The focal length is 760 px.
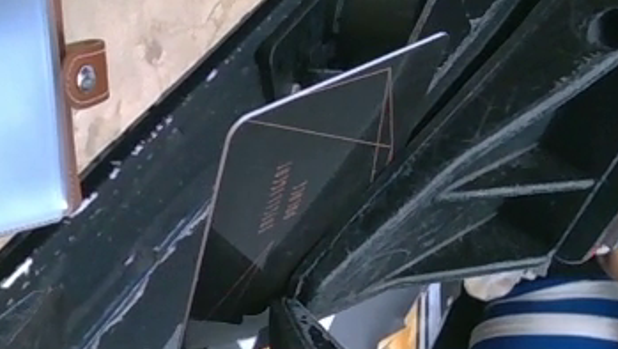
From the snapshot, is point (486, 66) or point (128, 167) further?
point (128, 167)

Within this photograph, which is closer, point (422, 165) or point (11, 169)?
point (422, 165)

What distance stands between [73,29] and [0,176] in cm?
8.5

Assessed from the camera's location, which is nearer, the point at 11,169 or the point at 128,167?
the point at 11,169

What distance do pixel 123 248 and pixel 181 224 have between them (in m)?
0.048

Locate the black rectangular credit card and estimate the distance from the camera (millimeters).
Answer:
[293, 186], 137 millimeters

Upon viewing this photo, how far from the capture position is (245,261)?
0.458 ft

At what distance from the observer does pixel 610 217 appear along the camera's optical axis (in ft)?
0.612

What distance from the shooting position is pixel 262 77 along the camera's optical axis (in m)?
0.455

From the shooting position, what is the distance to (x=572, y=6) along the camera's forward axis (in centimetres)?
15.5

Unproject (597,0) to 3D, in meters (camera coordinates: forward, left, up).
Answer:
(0.154, -0.054, 0.033)

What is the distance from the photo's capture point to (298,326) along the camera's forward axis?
123 millimetres

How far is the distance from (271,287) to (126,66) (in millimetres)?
225

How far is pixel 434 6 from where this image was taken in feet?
0.534

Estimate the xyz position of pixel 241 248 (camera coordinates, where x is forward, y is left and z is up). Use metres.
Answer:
(0.138, 0.013, -0.013)

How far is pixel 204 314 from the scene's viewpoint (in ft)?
0.468

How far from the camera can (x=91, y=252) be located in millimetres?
340

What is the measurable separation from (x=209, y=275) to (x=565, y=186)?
3.40 inches
